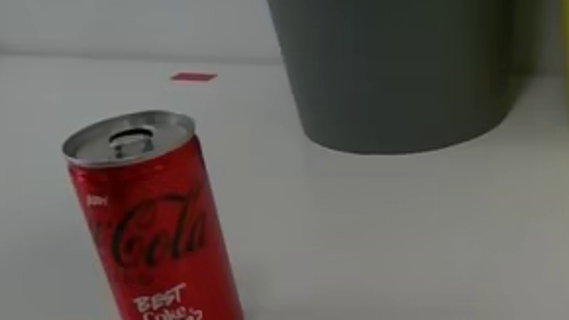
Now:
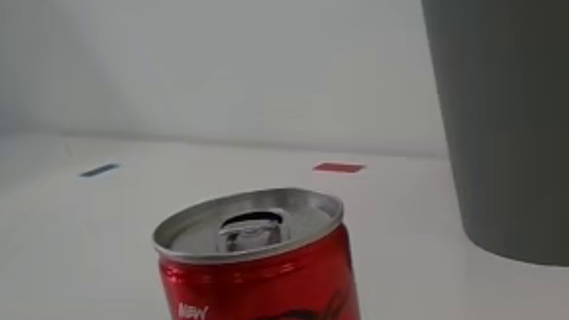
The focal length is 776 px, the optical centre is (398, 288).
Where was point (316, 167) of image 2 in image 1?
[173, 77]
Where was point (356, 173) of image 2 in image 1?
[208, 82]
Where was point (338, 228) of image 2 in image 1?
[192, 138]
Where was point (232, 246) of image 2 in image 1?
[119, 154]
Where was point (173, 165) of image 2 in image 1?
[35, 79]
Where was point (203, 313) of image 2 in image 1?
[105, 200]
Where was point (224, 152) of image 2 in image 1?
[83, 63]
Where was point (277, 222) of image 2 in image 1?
[149, 136]
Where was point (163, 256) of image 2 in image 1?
[71, 163]
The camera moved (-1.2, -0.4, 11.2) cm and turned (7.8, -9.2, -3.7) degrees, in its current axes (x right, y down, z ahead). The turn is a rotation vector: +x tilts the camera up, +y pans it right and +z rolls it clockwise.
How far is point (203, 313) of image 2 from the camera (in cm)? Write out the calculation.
Same point in image 1: (105, 200)
Lens distortion: small
With the camera's turn undone = (105, 200) rotated by (-7.8, 9.2, 3.7) degrees = (245, 294)
Disparity in x = 245 - 203 = 42 px
Pixels from centre = 245 - 398 = -153 px
Depth = (focal length * move right - pixels from centre * move ahead) / disparity = (776 * (-1.2) - (-153) * 11.2) / 42 = (-931.2 - (-1713.6)) / 42 = 782.4 / 42 = 18.6 cm
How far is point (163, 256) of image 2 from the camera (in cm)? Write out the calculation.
Same point in image 1: (71, 163)
Lens distortion: small
With the camera's turn undone = (71, 163) rotated by (-7.8, 9.2, 3.7) degrees = (218, 258)
Disparity in x = 218 - 163 = 55 px
Pixels from centre = 218 - 398 = -180 px
Depth = (focal length * move right - pixels from centre * move ahead) / disparity = (776 * (-1.2) - (-180) * 11.2) / 55 = (-931.2 - (-2016)) / 55 = 1084.8 / 55 = 19.7 cm
